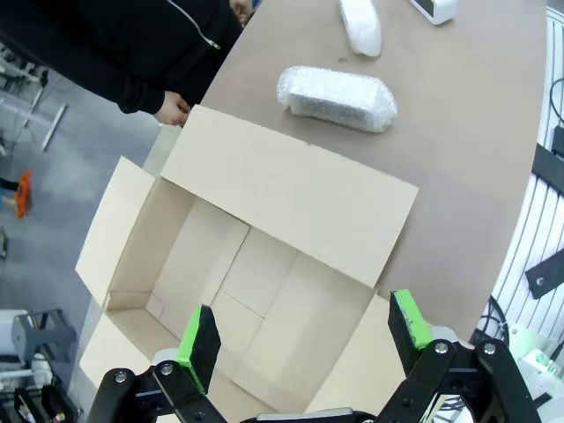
the point at x=303, y=401 vs the point at x=29, y=300 closest ... the point at x=303, y=401
the point at x=67, y=157 vs the point at x=50, y=393 closest ... the point at x=50, y=393
the point at x=348, y=324 vs the point at x=14, y=298 closest ... the point at x=348, y=324
depth to the point at x=71, y=220 ... 2.01 m
3D distance between the point at x=71, y=220 and the point at x=67, y=157 ... 0.58 m
